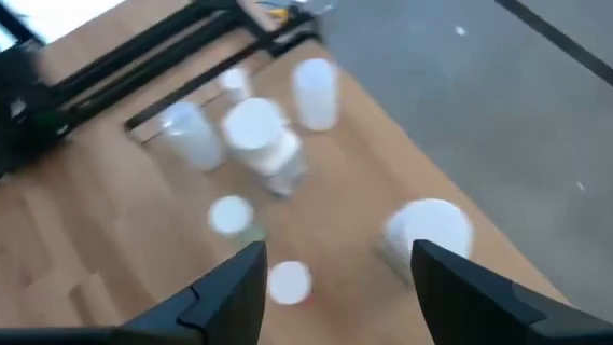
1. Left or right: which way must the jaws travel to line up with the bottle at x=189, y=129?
left
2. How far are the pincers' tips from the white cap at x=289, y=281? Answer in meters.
about 0.115 meters
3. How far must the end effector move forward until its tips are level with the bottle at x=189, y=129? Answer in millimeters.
about 168 millimeters
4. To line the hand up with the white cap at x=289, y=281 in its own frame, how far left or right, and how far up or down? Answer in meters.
0.024 meters to the left; 0.071 meters down
